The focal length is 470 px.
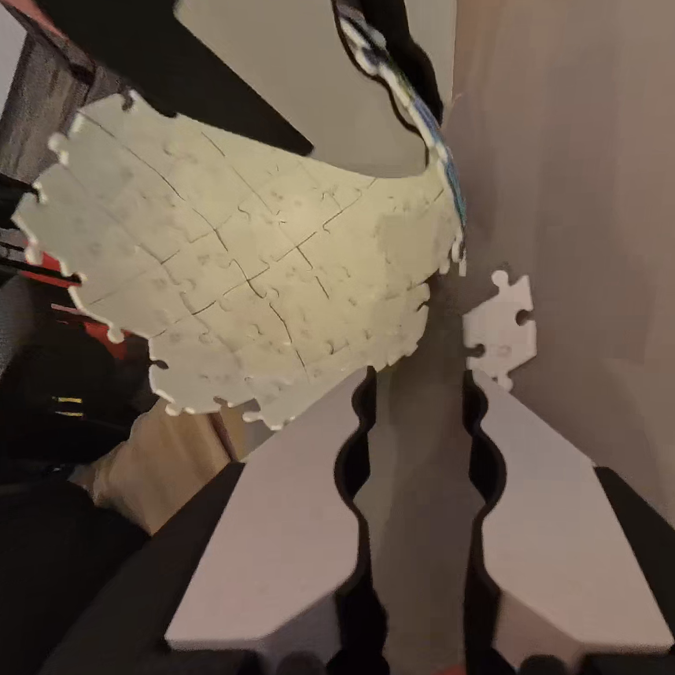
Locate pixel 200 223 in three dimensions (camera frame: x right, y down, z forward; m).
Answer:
(-0.052, -0.043, 0.214)

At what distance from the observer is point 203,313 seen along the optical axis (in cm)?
21.8

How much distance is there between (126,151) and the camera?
191 millimetres

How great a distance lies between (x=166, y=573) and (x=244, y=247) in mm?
167

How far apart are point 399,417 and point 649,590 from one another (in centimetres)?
13.5

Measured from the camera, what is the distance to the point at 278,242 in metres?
0.224

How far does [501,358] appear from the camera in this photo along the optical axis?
0.161 metres

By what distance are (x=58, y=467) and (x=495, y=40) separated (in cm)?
50.2

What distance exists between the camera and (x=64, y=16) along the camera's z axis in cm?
9.5

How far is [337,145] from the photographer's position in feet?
0.447

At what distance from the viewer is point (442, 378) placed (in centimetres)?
17.9

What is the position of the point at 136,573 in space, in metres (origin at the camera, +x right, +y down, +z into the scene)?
(-0.030, 0.037, 0.073)

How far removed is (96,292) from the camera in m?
0.194

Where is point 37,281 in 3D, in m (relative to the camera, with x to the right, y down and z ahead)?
(-0.208, -0.033, 0.392)

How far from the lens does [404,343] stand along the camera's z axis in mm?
179
